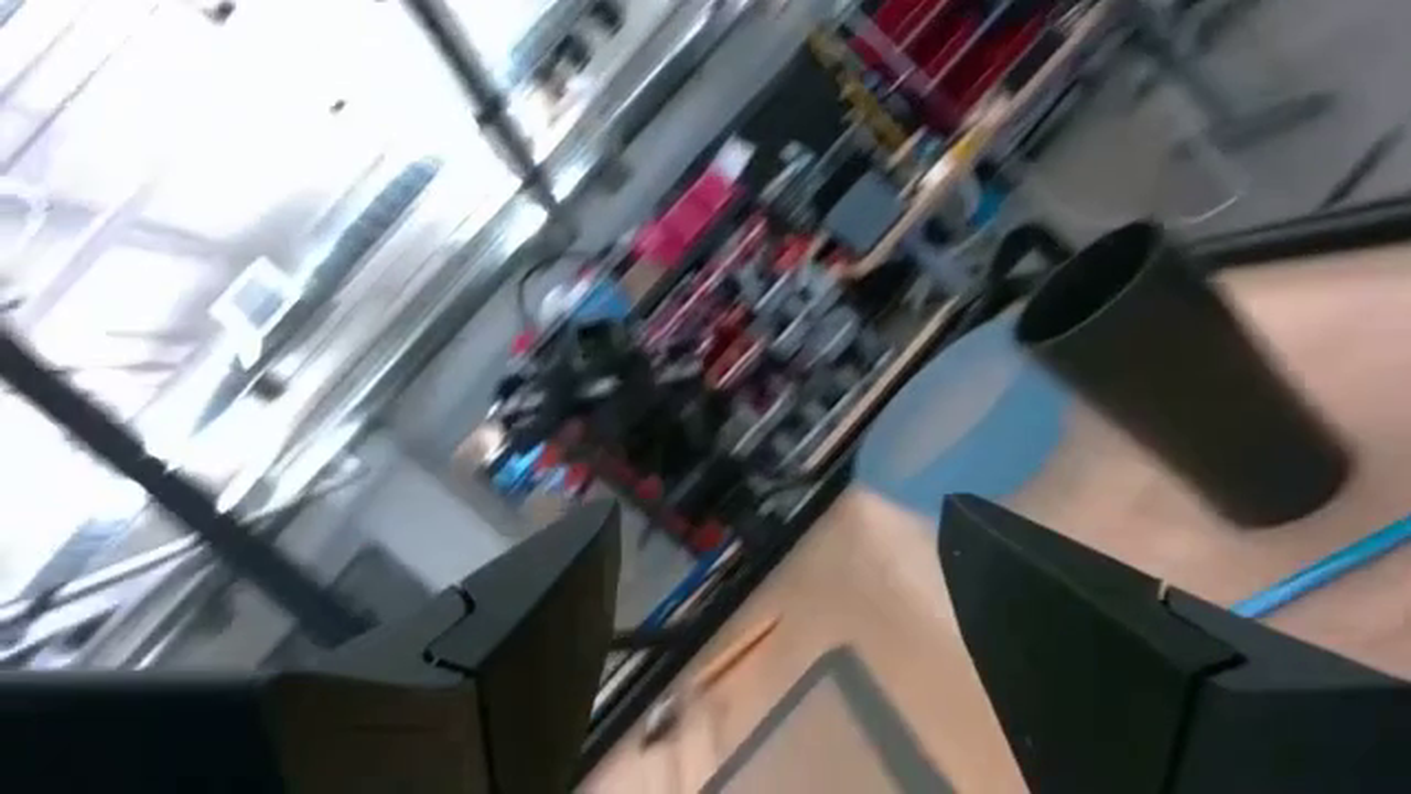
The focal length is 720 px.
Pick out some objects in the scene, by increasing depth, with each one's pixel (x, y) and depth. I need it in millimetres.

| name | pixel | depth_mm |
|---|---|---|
| blue stick | [1379, 543] | 259 |
| black cup | [1129, 323] | 273 |
| red storage bin | [944, 56] | 4407 |

